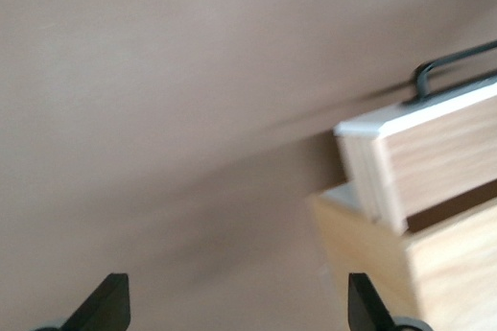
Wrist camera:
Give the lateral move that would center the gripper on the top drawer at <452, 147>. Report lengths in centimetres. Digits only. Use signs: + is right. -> 22
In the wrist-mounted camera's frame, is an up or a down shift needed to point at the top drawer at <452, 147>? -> up
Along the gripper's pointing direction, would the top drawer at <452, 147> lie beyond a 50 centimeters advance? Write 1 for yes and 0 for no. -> 0
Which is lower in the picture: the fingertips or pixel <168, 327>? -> pixel <168, 327>
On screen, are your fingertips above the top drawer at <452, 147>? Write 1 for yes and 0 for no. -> 0
